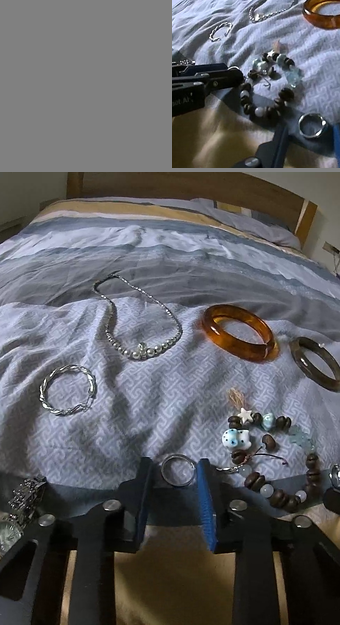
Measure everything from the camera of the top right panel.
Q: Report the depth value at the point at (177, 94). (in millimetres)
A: 114 mm.
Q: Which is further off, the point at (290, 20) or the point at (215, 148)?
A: The point at (290, 20).
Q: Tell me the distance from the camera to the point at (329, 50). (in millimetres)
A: Depth: 158 mm.
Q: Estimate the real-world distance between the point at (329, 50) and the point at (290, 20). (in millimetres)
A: Straight line: 74 mm.
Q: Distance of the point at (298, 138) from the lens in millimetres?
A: That's 119 mm.
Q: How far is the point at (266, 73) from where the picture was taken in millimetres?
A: Approximately 169 mm.
